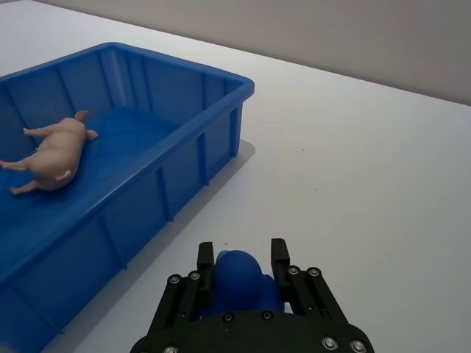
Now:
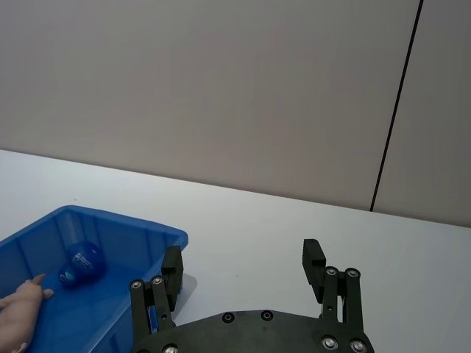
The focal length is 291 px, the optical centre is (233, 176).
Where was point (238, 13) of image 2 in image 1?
out of view
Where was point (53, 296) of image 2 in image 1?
[97, 139]
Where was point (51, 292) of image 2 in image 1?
[95, 134]
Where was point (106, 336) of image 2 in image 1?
[152, 165]
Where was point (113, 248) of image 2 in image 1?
[162, 99]
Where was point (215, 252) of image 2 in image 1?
[277, 124]
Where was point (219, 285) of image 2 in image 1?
[280, 156]
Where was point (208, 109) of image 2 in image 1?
out of view
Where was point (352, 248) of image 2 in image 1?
[448, 143]
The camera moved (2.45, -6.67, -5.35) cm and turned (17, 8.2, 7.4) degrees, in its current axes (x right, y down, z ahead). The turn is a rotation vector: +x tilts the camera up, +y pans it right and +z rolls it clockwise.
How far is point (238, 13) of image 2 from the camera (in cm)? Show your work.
Same point in image 1: out of view, so can't triangulate
Estimated depth ≈ 44.3 cm
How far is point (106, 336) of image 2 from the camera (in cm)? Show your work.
Same point in image 1: (152, 165)
Lens distortion: small
Corrected for the turn = (152, 165) rotated by (-17, -8.2, -7.4) degrees = (105, 269)
Shift in y = 269 − 336 = -67 px
Pixels from centre = 269 − 176 = 93 px
Depth = (focal length × move down − pixels from centre × move ahead) / shift = (291 × (-6.67) − 93 × (-5.35)) / (-67) = (-1940.97 − (-497.55)) / (-67) = -1443.42 / (-67) = 21.5 cm
